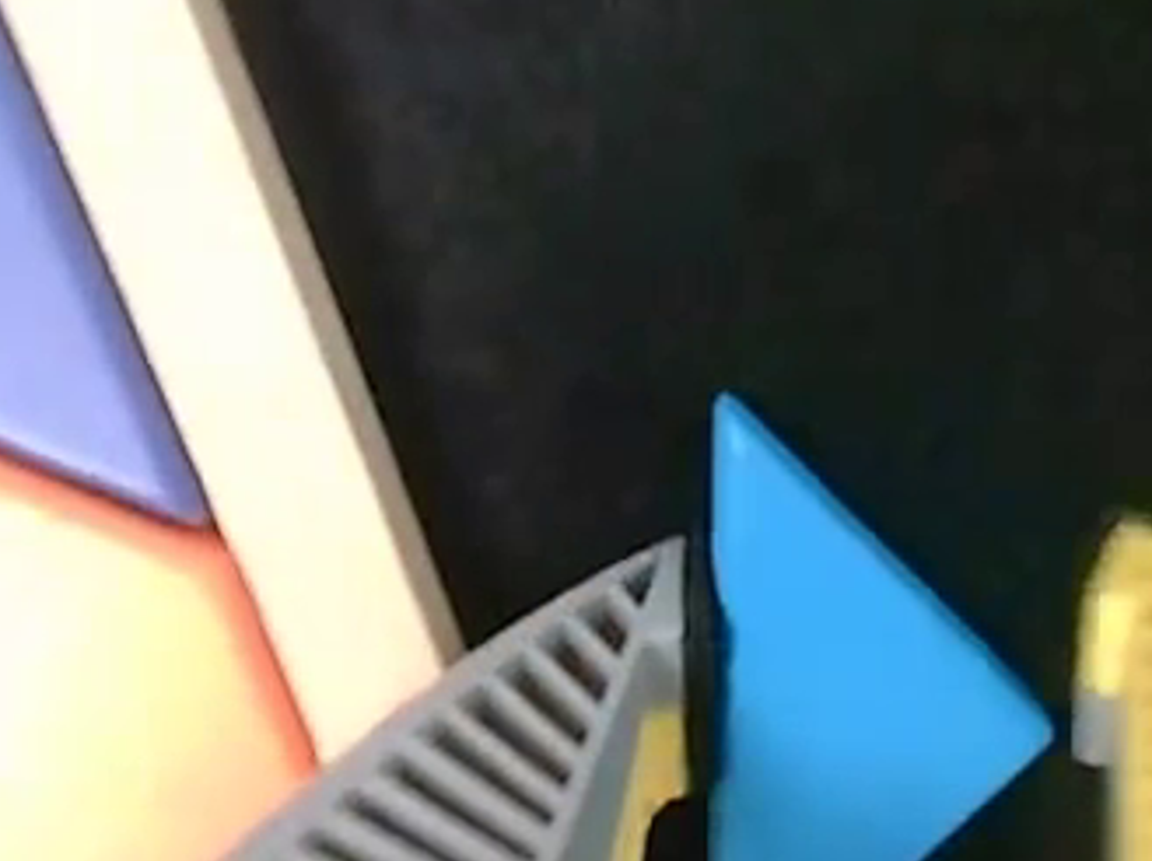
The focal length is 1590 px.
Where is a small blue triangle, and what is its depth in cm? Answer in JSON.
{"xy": [877, 722], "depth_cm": 11.3}
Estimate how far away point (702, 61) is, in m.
0.105
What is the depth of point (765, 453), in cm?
11.0
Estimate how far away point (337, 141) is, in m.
0.102
